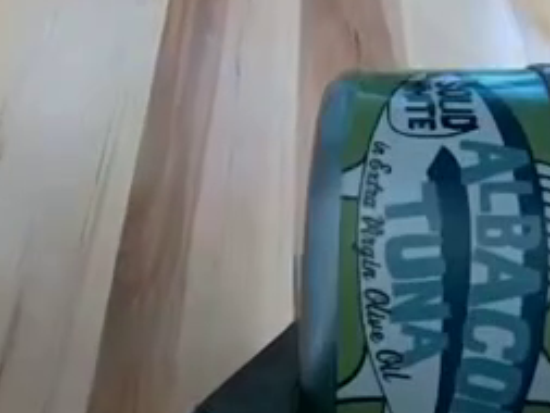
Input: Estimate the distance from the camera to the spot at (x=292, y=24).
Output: That's 9.7 in.
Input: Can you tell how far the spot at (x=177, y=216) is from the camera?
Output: That's 7.1 in.
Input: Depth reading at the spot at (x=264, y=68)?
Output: That's 9.0 in.
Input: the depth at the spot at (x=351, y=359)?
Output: Estimated at 3.0 in.
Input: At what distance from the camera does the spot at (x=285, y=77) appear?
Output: 9.0 in from the camera.
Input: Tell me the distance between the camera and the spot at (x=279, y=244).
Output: About 7.4 in.
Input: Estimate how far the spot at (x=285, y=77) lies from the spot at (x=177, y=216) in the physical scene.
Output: Around 2.8 in, point to point.
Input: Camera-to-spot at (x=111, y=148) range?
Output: That's 7.3 in.
